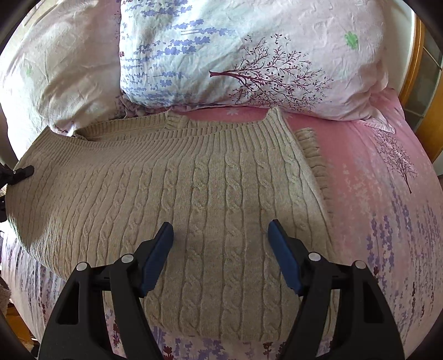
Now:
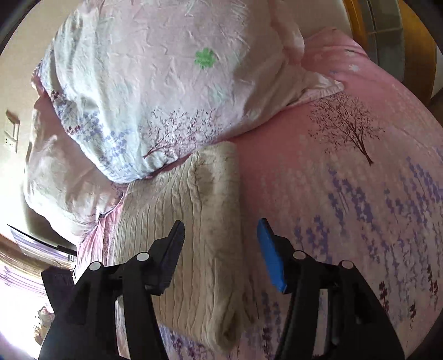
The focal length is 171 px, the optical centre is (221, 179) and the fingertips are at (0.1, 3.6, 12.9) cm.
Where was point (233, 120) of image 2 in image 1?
[336, 100]
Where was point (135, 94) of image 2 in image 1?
[275, 7]
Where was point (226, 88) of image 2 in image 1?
[351, 72]
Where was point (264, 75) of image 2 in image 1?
[366, 85]
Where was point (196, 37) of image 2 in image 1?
[354, 23]
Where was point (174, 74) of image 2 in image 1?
[326, 27]
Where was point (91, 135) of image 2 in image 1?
[158, 11]
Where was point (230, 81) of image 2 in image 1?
[355, 70]
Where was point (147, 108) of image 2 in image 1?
[276, 27]
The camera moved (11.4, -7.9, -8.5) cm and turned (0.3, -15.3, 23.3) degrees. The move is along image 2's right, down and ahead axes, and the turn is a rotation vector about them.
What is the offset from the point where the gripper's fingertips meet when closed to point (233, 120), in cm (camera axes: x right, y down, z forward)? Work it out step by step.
Same point in image 1: (336, 100)
Lens distortion: too large to triangulate
Estimated depth ≈ 21.1 cm
Right of the camera ≈ 1.6 cm
Down from the camera ≈ -7.7 cm
Offset = (right, down, depth) - fingertips = (1.6, -7.7, 21.1) - (0.1, 3.6, 12.9) = (1.5, -11.3, 8.2) cm
Is that point where the fingertips would close? no
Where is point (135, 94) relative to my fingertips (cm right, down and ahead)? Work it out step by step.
Same point in image 1: (275, 7)
Lens distortion: too large to triangulate
Estimated depth ≈ 17.6 cm
Right of the camera ≈ -10.8 cm
Down from the camera ≈ -10.8 cm
Offset = (right, down, depth) - fingertips = (-10.8, -10.8, 17.6) - (0.1, 3.6, 12.9) = (-10.9, -14.4, 4.7) cm
Is that point where the fingertips would close? no
